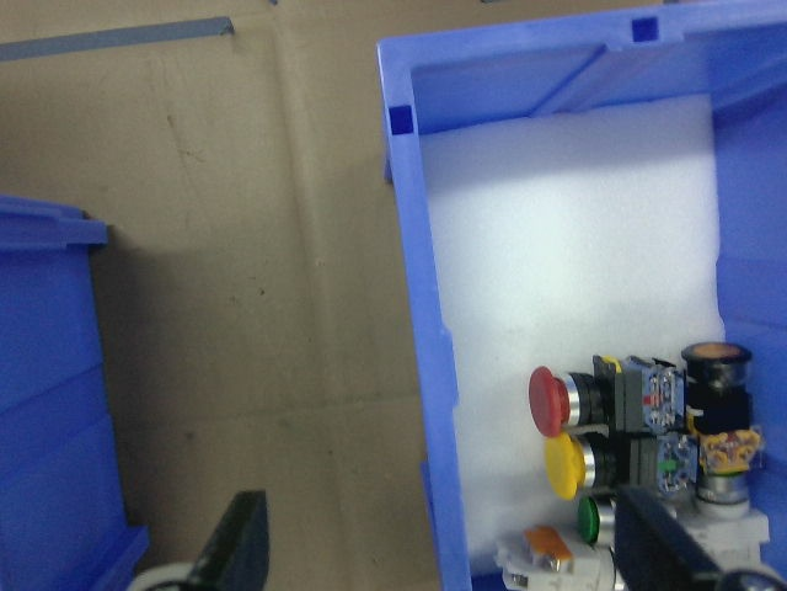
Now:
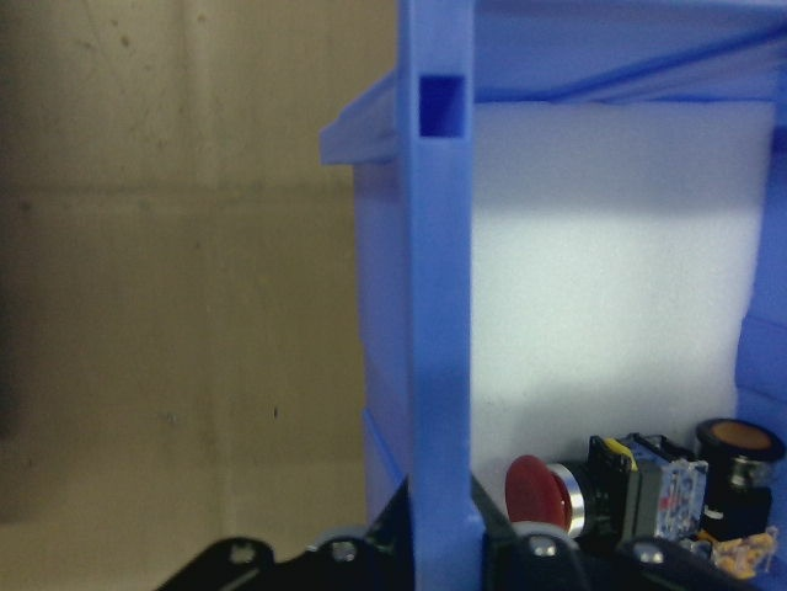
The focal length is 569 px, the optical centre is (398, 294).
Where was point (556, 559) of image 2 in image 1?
on the gripper
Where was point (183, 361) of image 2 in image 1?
out of view
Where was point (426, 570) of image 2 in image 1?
on the gripper
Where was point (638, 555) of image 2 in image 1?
on the gripper
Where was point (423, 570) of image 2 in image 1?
on the gripper
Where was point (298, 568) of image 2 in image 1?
on the gripper
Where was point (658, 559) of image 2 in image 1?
on the gripper
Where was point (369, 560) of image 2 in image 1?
on the gripper
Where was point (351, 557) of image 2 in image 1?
on the gripper
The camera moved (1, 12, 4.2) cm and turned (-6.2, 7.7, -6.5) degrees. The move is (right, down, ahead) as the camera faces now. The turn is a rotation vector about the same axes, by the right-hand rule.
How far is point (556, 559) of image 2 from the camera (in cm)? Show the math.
In image 1: it moves with the camera, so can't triangulate
Estimated depth ≈ 10.9 cm
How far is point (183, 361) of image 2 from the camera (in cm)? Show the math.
In image 1: out of view, so can't triangulate
Estimated depth ≈ 30.6 cm
